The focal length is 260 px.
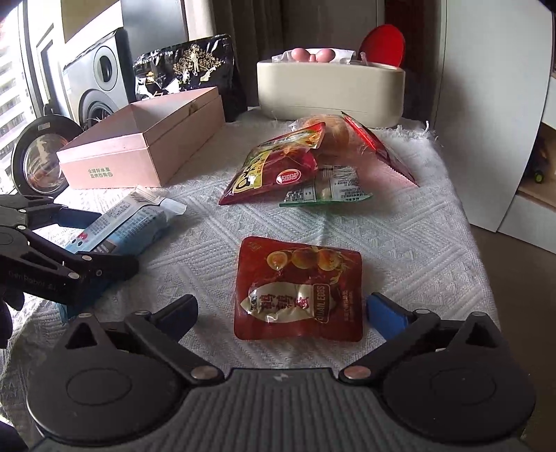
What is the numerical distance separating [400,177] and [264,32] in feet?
1.956

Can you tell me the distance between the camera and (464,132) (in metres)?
0.718

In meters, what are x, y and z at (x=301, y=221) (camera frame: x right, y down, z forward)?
(0.016, -0.011, 0.209)

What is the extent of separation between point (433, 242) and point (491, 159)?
90.4 cm

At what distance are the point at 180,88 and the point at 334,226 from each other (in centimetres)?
40.2

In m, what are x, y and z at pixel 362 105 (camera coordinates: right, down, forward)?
(0.121, -0.191, 0.337)

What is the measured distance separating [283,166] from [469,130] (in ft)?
2.921

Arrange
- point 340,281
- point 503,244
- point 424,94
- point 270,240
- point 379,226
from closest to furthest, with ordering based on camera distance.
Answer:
point 340,281 → point 270,240 → point 379,226 → point 424,94 → point 503,244

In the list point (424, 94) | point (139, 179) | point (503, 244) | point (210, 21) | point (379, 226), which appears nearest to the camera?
point (379, 226)

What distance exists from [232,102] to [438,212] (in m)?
0.367

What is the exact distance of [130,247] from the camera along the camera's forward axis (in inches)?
7.26

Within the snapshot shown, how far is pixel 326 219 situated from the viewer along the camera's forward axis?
20.9 centimetres

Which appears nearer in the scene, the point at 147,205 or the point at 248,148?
the point at 147,205

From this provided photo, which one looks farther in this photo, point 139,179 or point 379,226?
point 139,179

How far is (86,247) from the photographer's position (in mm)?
180

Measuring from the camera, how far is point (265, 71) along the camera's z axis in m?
0.346

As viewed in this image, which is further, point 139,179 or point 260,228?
point 139,179

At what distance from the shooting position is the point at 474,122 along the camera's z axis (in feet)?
2.194

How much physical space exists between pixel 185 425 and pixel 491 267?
3.717 ft

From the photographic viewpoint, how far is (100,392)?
0.040 metres

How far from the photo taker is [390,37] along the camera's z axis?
463 mm

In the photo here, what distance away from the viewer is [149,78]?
40.1cm

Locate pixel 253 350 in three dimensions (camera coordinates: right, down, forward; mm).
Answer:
(-15, 64, 134)
